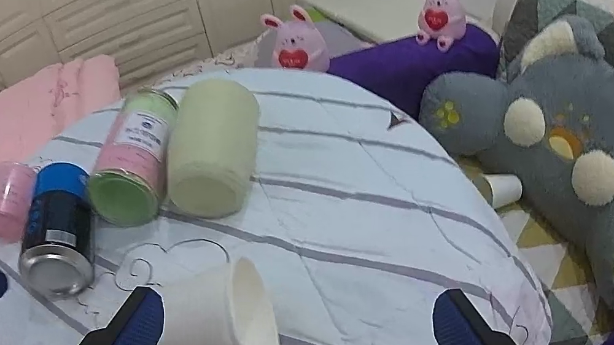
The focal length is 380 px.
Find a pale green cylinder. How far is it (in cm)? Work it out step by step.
Position in the image: (215, 133)
Edge pixels: (169, 142), (255, 152)
Span in pixels = sqrt((255 - 169)^2 + (152 - 142)^2) = 87 px
Real span: about 7.1 cm
Distance from the camera = focal length * real span / span in pixels = 380 * 7.1 / 87 = 31.0 cm
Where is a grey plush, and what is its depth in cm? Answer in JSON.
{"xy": [584, 97], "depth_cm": 50.0}
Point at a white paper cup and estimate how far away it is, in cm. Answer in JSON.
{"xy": [218, 318], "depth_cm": 16.6}
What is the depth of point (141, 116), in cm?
32.6
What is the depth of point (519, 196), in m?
0.646
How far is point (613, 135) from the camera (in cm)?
45.4
